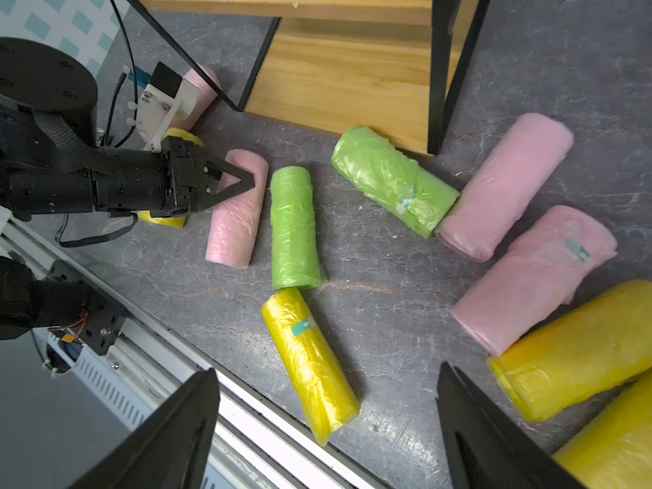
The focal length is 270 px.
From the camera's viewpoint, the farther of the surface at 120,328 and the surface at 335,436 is the surface at 120,328.
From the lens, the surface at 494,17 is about 32.5 cm away.
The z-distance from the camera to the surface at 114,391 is 39.3 cm.
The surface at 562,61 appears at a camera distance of 29.6 cm.
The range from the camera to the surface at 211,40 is 47.3 cm.
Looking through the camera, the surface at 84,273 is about 46.1 cm away.
